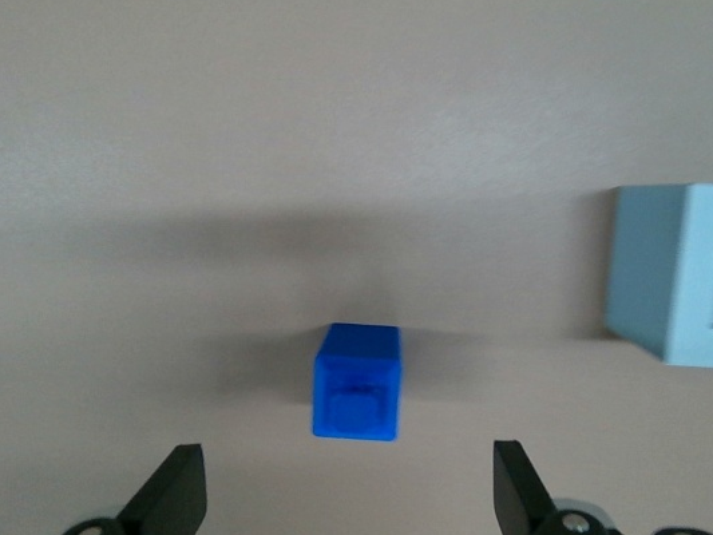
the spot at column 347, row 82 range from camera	32 centimeters
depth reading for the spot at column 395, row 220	33 centimeters
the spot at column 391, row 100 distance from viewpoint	32 centimeters
